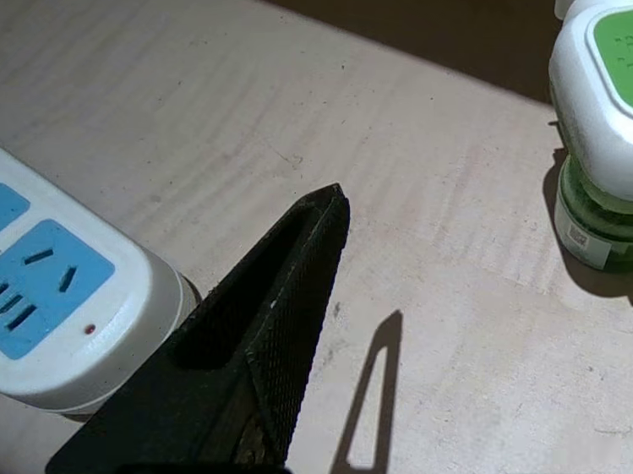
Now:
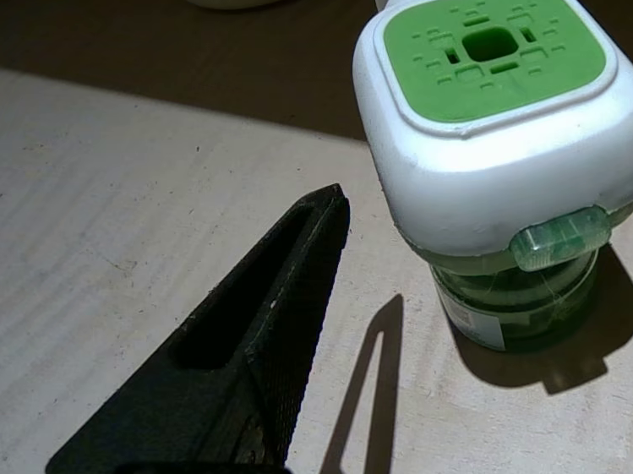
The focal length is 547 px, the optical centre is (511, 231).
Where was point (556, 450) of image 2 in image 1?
out of view
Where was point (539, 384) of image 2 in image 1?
[625, 298]
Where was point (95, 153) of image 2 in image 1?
[253, 56]
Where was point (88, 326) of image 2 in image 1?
[270, 204]
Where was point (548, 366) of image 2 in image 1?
[632, 285]
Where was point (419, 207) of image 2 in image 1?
[616, 165]
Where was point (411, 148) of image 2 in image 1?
[617, 125]
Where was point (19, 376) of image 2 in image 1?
[222, 235]
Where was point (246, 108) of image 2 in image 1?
[382, 35]
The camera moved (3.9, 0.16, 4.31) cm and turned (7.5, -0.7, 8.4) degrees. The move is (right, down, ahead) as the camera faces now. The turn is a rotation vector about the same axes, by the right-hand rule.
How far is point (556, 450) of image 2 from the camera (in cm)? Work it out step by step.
Same point in image 1: out of view, so can't triangulate
Depth ≈ 13.1 cm
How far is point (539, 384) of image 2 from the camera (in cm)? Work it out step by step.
Same point in image 1: (625, 298)
Lens distortion: small
Without the rotation = (625, 298) rotated by (-7.5, 0.7, -8.4) degrees = (649, 354)
Shift in x = 649 − 539 = 110 px
Pixels from centre = 649 − 511 = 138 px
Depth = (focal length × move right − pixels from centre × move ahead) / shift = (547 × 3.9 − 138 × 4.31) / 110 = (2133.3 − 594.78) / 110 = 1538.52 / 110 = 14.0 cm
